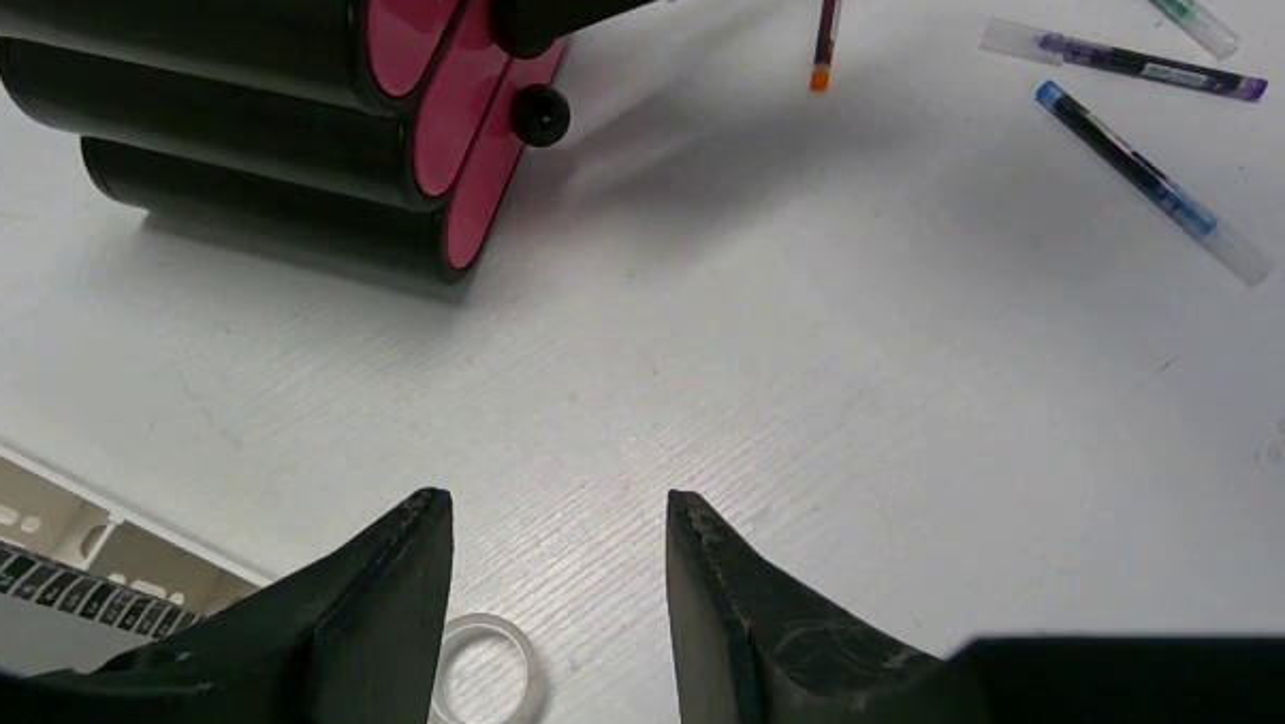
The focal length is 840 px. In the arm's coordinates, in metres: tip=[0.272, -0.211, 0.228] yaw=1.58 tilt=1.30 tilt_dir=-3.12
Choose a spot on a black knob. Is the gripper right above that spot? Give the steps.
Black knob: pixel (543, 112)
Going straight down, the gripper lands at: (599, 666)
Error right in the image ≈ -0.026 m
Error up in the image ≈ 0.252 m
Image right, in the arm's axes = (cos(yaw), sin(yaw)) = (cos(1.58), sin(1.58)) = (-0.009, 1.000)
Image up, in the arm's axes = (-sin(yaw), cos(yaw)) = (-1.000, -0.009)
Move = error right × image right + error up × image up = -0.026 × (-0.009, 1.000) + 0.252 × (-1.000, -0.009) = (-0.252, -0.028) m
New position = tip + move = (0.272, -0.211) + (-0.252, -0.028) = (0.020, -0.239) m
Length of the move = √((-0.252)² + (-0.028)²) = 0.254 m
Lined up (within 0.02 m)? 0.254 ≥ 0.02, so no
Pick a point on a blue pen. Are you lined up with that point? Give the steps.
Blue pen: pixel (1172, 201)
Going straight down, the gripper lands at: (599, 666)
Error right in the image ≈ 0.285 m
Error up in the image ≈ 0.219 m
Image right, in the arm's axes = (cos(yaw), sin(yaw)) = (cos(1.58), sin(1.58)) = (-0.009, 1.000)
Image up, in the arm's axes = (-sin(yaw), cos(yaw)) = (-1.000, -0.009)
Move = error right × image right + error up × image up = 0.285 × (-0.009, 1.000) + 0.219 × (-1.000, -0.009) = (-0.222, 0.283) m
New position = tip + move = (0.272, -0.211) + (-0.222, 0.283) = (0.050, 0.072) m
Length of the move = √((-0.222)² + 0.283²) = 0.360 m
Lined up (within 0.02 m)? 0.360 ≥ 0.02, so no
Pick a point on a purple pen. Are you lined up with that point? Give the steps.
Purple pen: pixel (1008, 37)
Going straight down, the gripper lands at: (599, 666)
Error right in the image ≈ 0.226 m
Error up in the image ≈ 0.332 m
Image right, in the arm's axes = (cos(yaw), sin(yaw)) = (cos(1.58), sin(1.58)) = (-0.009, 1.000)
Image up, in the arm's axes = (-sin(yaw), cos(yaw)) = (-1.000, -0.009)
Move = error right × image right + error up × image up = 0.226 × (-0.009, 1.000) + 0.332 × (-1.000, -0.009) = (-0.334, 0.223) m
New position = tip + move = (0.272, -0.211) + (-0.334, 0.223) = (-0.062, 0.012) m
Length of the move = √((-0.334)² + 0.223²) = 0.402 m
Lined up (within 0.02 m)? 0.402 ≥ 0.02, so no
